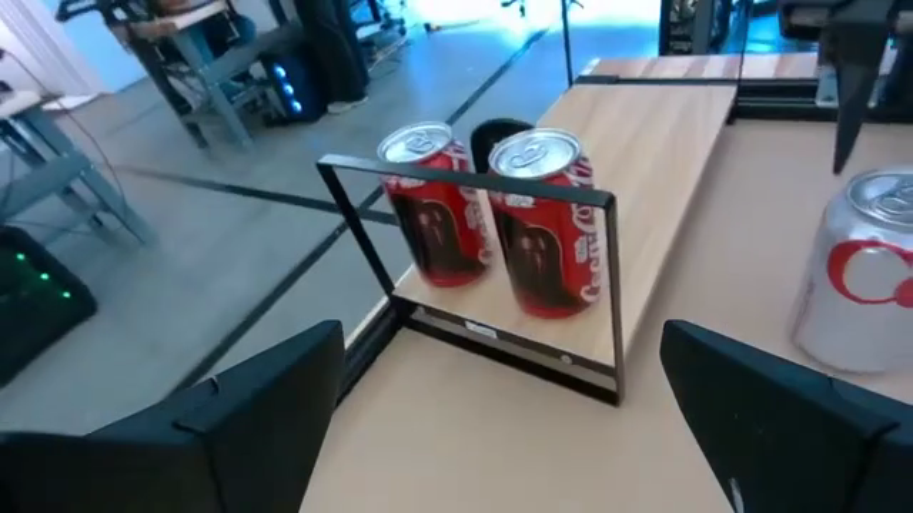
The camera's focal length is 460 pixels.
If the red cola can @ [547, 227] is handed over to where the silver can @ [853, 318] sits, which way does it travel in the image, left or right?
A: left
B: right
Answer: B: right
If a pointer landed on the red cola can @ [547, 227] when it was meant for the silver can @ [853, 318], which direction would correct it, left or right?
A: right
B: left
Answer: A: right
